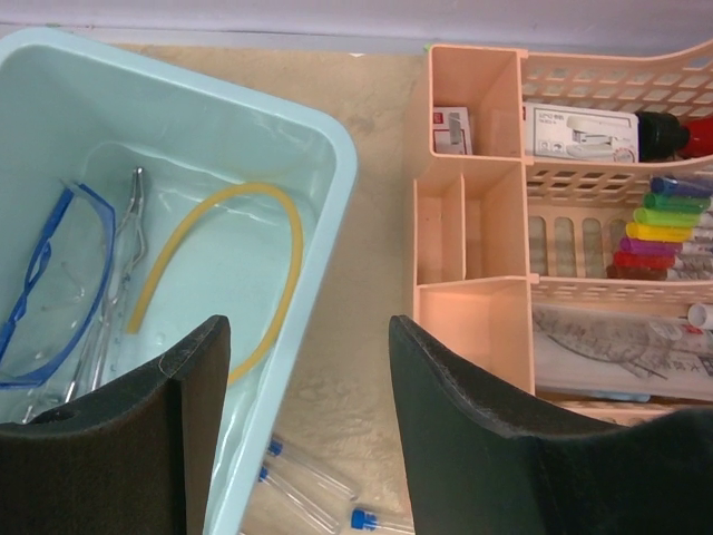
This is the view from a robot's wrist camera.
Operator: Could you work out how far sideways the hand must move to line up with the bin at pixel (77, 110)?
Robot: Left 15.4 cm.
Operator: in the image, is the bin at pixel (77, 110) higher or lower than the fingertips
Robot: Higher.
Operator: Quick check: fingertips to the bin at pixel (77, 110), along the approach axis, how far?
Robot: 20.0 cm.
